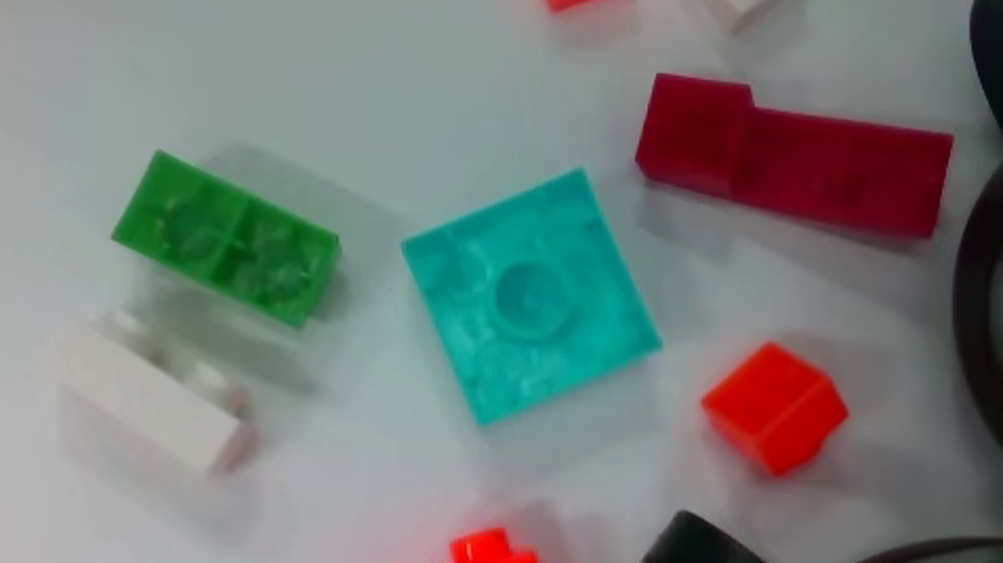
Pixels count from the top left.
Is the dark red bar at (791, 152) sitting left or right of the translucent teal square plate at (528, 295) in the photo? Answer: Right
To get to the green brick at (223, 236) in this view, which way must the small red cube at (776, 404) slide, left or right? Answer: Left
If the robot picked up the dark red bar at (791, 152) and carried it over to the translucent teal square plate at (528, 295), would it move up or down in the image? Answer: Down
To drag the green brick at (223, 236) across to the small red cube at (776, 404), does it go up or down in the image? Answer: Down
